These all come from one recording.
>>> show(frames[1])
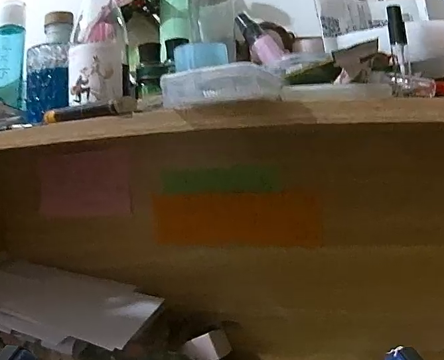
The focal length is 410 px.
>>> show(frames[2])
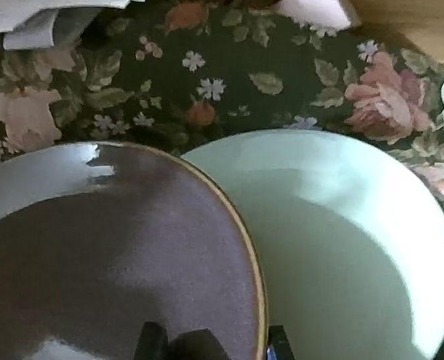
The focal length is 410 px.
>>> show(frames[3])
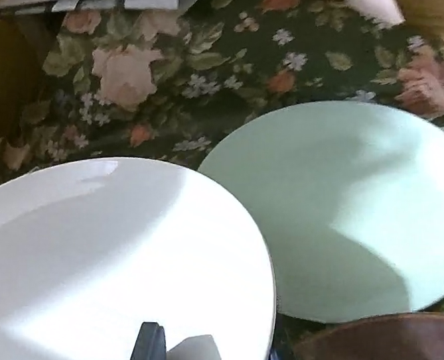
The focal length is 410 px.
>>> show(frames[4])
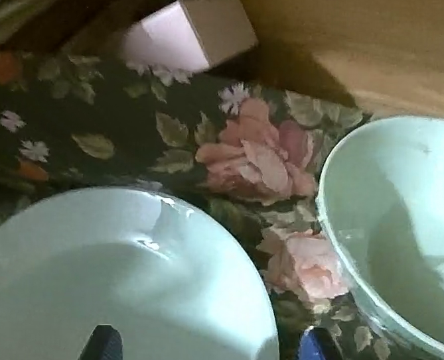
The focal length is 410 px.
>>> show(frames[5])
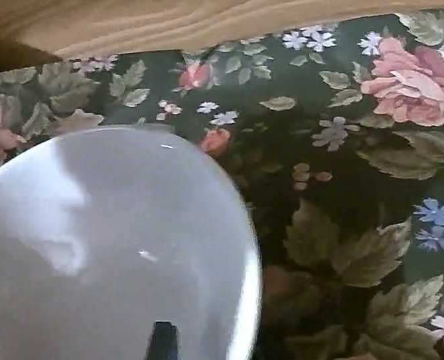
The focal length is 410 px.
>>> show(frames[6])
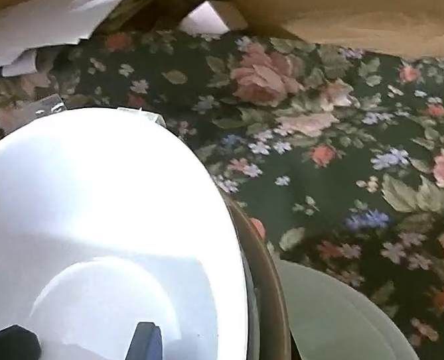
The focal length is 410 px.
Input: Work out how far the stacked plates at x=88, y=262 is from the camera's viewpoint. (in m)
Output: Somewhere near 0.149m.
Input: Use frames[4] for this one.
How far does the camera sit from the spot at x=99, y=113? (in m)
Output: That's 0.176m.
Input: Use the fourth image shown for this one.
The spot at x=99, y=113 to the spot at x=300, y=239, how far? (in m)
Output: roughly 0.115m
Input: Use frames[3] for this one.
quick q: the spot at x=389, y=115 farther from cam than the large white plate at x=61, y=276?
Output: yes
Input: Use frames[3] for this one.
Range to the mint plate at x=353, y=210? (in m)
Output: It's about 0.240m away.
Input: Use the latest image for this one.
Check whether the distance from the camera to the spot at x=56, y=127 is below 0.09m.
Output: no
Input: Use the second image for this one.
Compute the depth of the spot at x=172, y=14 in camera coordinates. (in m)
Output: 0.212m, roughly.
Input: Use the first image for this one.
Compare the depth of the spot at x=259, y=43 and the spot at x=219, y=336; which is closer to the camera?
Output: The spot at x=259, y=43 is the nearer one.
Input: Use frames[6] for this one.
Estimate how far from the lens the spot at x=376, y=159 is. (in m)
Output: That's 0.291m.
